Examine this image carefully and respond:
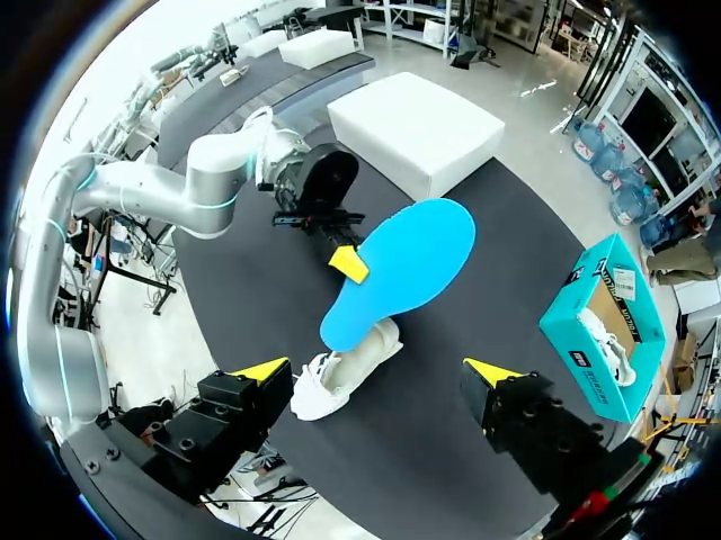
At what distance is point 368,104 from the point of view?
0.498 meters

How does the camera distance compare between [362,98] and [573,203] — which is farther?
[573,203]

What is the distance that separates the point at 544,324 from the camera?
0.434 meters

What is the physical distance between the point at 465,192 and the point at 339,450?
2.308 feet

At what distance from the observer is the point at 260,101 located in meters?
0.797

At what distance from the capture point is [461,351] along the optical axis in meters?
0.467

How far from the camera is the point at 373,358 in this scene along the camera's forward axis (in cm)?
40.1

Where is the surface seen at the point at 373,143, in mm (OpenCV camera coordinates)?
(-10, -317, 497)

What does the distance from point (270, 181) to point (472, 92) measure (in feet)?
8.376

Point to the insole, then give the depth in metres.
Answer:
(400, 271), 0.227 metres

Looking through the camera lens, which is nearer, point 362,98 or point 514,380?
point 514,380

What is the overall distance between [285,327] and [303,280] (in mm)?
119

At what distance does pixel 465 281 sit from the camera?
0.504m

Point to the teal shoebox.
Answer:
(603, 321)

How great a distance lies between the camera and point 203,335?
20.71 inches

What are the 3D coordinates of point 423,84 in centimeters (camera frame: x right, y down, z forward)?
(13.3, -56.0, 51.2)

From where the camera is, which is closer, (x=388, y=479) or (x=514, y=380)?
(x=514, y=380)

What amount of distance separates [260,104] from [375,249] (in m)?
1.107

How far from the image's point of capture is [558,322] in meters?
0.382
